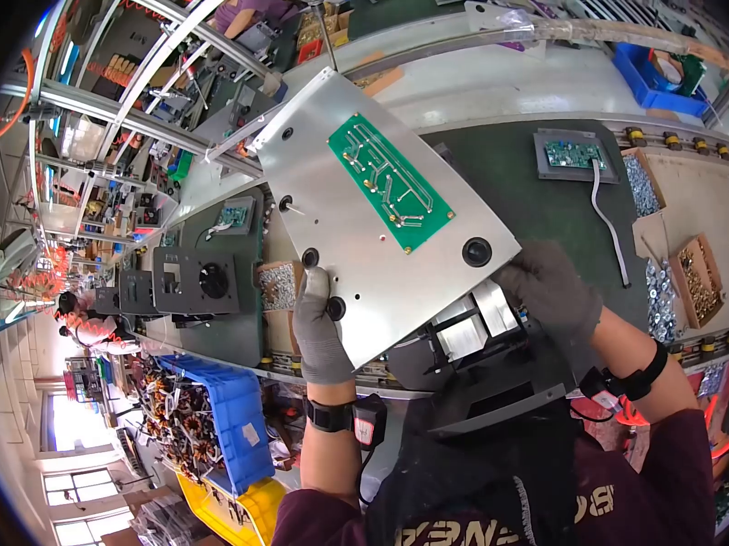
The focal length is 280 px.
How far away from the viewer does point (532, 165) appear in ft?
1.629

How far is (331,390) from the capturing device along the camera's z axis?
0.296 m

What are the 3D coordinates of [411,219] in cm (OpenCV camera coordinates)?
(4.5, -5.2, 26.7)

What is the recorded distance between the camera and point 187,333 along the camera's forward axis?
3.531 feet

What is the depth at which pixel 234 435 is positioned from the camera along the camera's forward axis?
26.92 inches

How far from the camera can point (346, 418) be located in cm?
29.1

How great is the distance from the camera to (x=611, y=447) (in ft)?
1.189

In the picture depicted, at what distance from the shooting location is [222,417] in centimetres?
67.3

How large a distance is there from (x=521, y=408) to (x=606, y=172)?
0.550 m

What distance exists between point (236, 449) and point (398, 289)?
711mm

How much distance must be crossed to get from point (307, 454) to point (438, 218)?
1.038ft

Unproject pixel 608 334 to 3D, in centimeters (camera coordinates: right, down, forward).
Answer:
(23.2, 5.8, 18.7)

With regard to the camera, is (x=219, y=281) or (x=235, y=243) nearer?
(x=219, y=281)

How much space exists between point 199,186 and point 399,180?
4.024 ft

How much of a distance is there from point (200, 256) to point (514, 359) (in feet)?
2.910

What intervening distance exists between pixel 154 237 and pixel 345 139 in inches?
62.13

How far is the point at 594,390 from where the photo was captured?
0.721 feet

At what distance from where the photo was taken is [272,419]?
1182 mm

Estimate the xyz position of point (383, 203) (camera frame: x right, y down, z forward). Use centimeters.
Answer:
(1.9, -7.3, 28.6)
